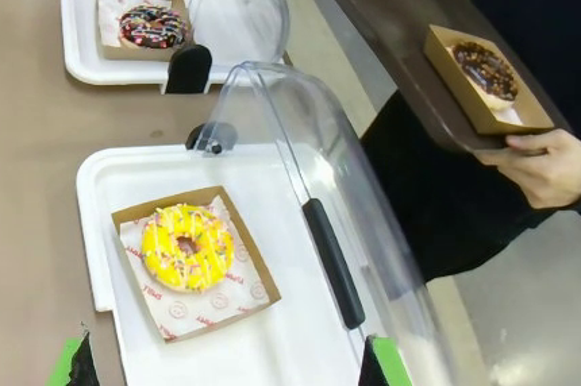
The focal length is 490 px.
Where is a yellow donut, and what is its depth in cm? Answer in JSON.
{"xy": [177, 228], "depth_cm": 48.7}
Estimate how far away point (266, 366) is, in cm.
46.7
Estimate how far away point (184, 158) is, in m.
0.544
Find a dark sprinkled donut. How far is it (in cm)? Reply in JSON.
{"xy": [489, 70], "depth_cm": 42.8}
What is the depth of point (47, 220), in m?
0.489
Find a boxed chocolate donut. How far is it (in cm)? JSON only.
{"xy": [497, 101], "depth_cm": 40.6}
